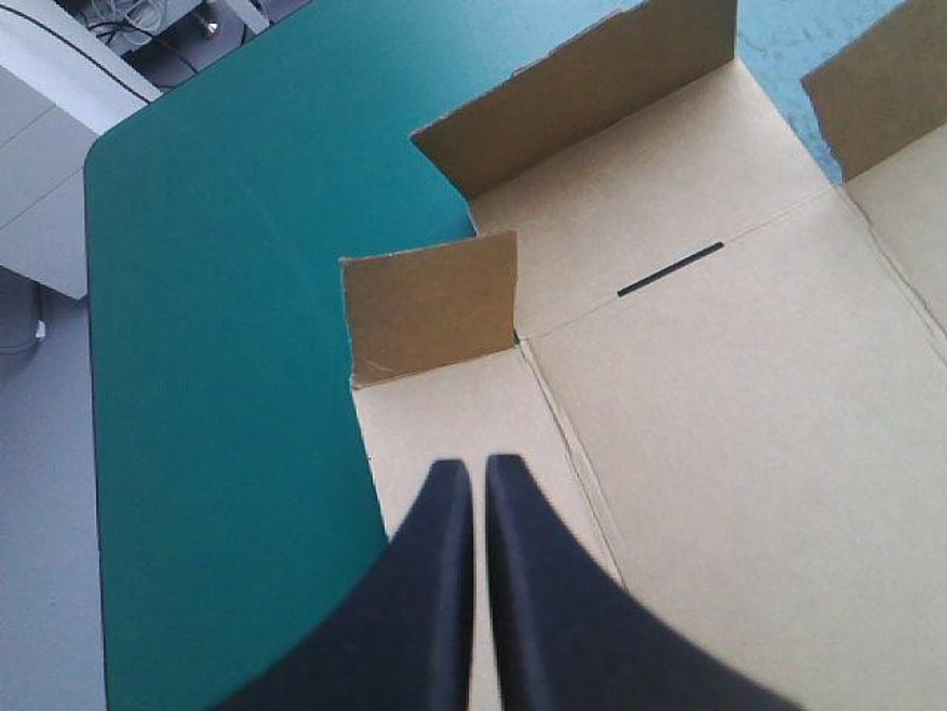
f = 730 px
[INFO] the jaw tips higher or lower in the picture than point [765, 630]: higher
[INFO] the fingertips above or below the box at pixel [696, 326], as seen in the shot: below
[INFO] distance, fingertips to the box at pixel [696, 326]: 28.8cm
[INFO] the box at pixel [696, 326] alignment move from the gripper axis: right by 12.0cm / down by 6.7cm
